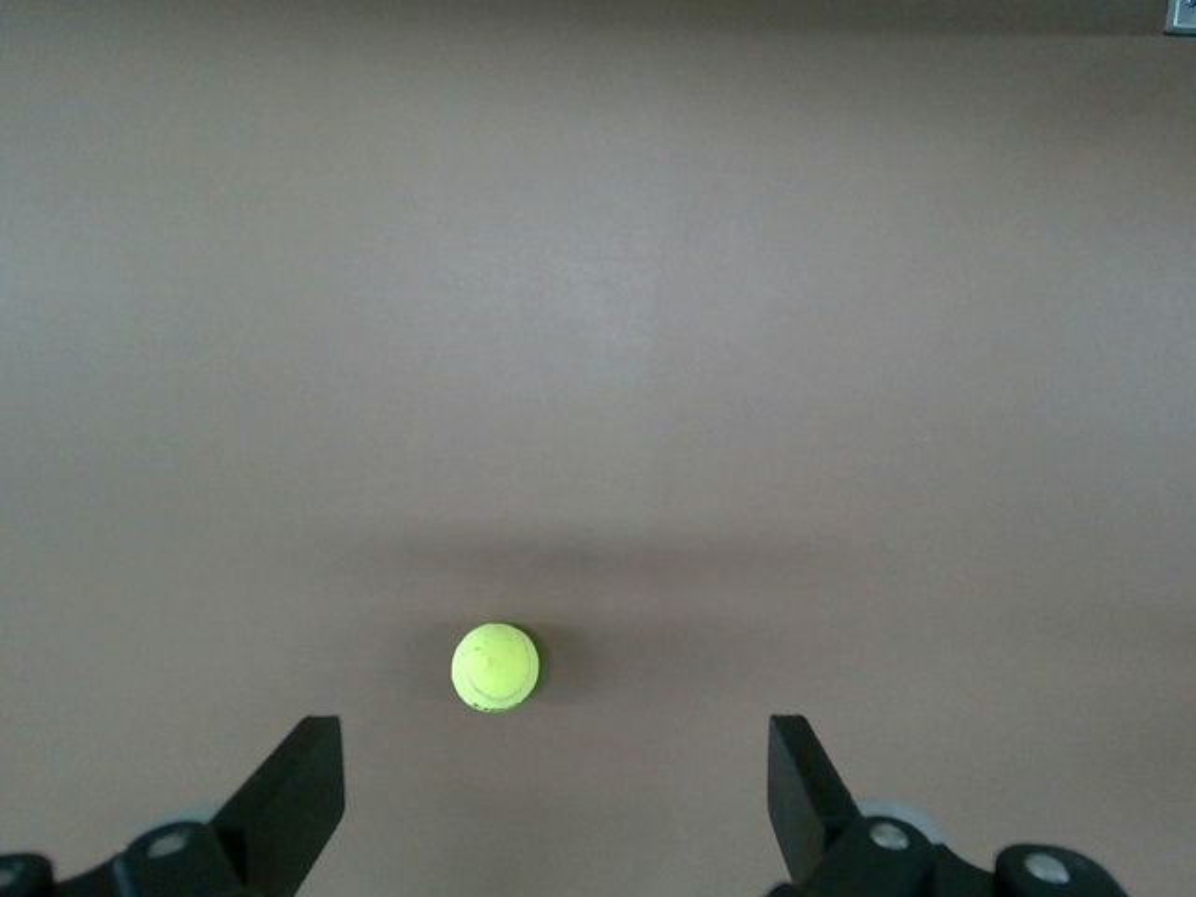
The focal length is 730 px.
The breadth of the ball is about 6.5 cm.
